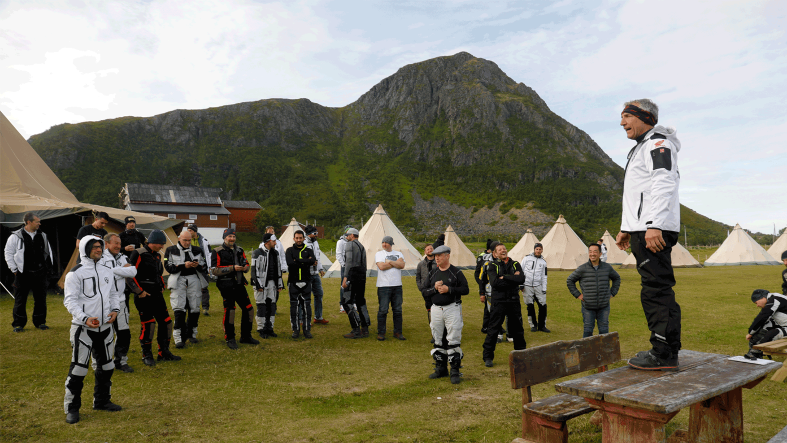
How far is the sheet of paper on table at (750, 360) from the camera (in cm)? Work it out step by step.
Edge pixels: (728, 357), (770, 363)
Actual span ~ 33.7 cm
Span in pixels = sqrt((770 - 728)**2 + (363 - 357)**2) = 42 px
Focal length ~ 420 px
Depth = focal length * actual span / span in pixels = 420 * 33.7 / 42 = 337.0 cm
